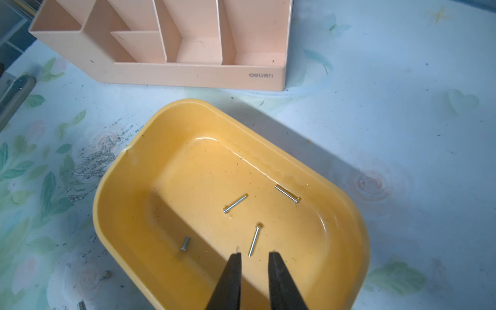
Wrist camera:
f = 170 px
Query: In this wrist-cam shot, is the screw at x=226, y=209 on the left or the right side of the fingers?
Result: Left.
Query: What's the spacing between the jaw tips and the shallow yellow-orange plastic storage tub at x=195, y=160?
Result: Roughly 17.7 cm.
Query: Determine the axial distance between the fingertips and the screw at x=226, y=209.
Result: Roughly 10.8 cm.
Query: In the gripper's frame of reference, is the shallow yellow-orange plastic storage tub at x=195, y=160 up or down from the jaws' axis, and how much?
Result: Down by 2.2 cm.
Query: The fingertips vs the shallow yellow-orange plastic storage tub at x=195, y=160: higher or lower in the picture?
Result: Lower.
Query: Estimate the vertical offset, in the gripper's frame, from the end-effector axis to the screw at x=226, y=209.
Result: Down by 6.2 cm.
